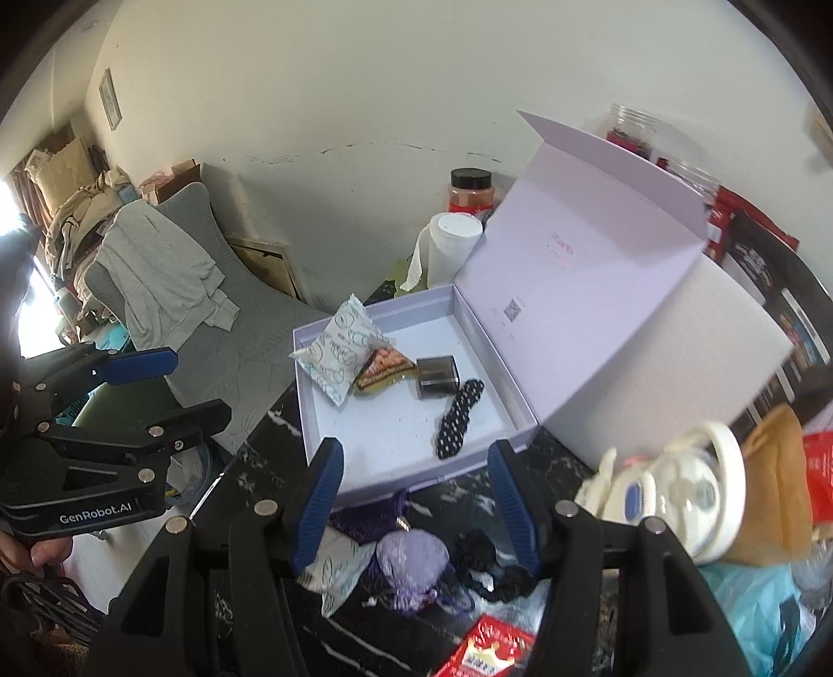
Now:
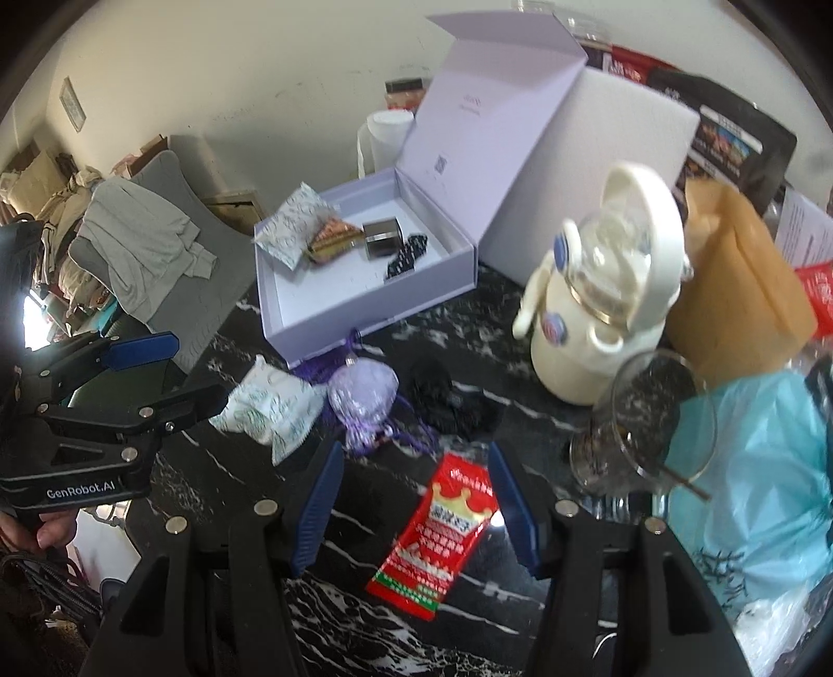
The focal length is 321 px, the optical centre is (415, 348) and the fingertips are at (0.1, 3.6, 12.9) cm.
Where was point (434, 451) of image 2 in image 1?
[472, 611]
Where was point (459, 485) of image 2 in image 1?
[490, 639]
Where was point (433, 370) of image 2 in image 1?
[480, 543]
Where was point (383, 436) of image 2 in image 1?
[429, 601]
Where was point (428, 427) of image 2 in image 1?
[468, 590]
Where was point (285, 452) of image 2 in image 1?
[333, 605]
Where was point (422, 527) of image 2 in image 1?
[455, 669]
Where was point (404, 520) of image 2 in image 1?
[440, 663]
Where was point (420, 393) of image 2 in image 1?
[465, 561]
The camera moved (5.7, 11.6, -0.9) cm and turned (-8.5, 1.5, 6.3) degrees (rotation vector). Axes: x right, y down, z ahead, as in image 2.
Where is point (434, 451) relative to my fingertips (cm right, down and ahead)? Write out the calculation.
Same point in image 1: (472, 611)
Lens distortion: too large to triangulate
Depth ≈ 26.9 cm
Right of the camera ≈ 1.7 cm
Down from the camera ≈ 9.0 cm
From the fingertips = (right, down, depth) - fingertips = (1.7, 9.0, 26.9) - (0.1, 3.6, 12.9) = (1.6, 5.4, 14.0) cm
If I closed now, would that point be between the fingertips? no
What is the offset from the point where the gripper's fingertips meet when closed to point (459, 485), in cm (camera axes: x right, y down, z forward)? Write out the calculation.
Same point in image 1: (490, 639)
Lens distortion: too large to triangulate
Depth ≈ 24.3 cm
Right of the camera ≈ 3.6 cm
Down from the camera ≈ 11.1 cm
From the fingertips = (right, down, depth) - fingertips = (3.6, 11.1, 24.3) - (0.1, 3.6, 12.9) = (3.5, 7.5, 11.4) cm
If I closed now, would that point be between the fingertips? no
